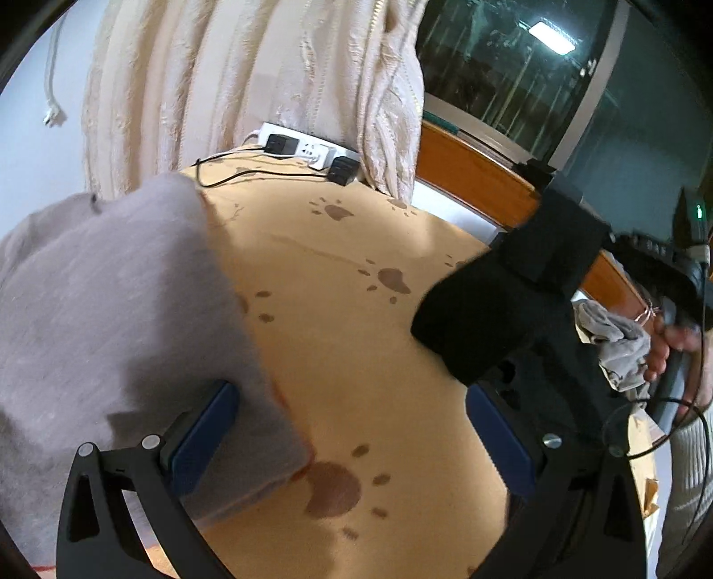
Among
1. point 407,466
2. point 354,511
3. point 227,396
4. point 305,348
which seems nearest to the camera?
point 227,396

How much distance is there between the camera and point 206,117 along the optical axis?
1.317ft

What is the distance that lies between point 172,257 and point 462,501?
245 mm

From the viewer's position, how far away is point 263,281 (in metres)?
0.24

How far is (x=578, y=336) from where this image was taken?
1.269 ft

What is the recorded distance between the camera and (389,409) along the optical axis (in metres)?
0.20

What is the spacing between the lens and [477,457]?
0.18m

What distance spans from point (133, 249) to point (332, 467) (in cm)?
17.2

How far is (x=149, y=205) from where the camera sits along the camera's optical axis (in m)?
0.13

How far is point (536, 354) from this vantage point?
29.7 cm

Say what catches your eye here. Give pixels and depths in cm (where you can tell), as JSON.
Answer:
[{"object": "black garment", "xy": [503, 293]}, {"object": "grey garment", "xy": [111, 321]}, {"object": "crumpled light-grey garment", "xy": [614, 338]}, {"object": "tan paw-print cover", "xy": [338, 311], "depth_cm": 24.8}]

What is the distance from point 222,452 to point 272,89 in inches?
23.57

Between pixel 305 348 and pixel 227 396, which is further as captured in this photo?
pixel 305 348

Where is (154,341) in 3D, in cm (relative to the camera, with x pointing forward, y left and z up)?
(8.9, 7.9, -1.6)

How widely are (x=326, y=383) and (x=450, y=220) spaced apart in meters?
0.45

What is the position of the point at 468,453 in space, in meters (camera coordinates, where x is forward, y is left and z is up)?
(0.184, -0.096, -0.125)

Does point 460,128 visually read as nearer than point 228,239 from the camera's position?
No

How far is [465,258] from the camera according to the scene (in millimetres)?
420
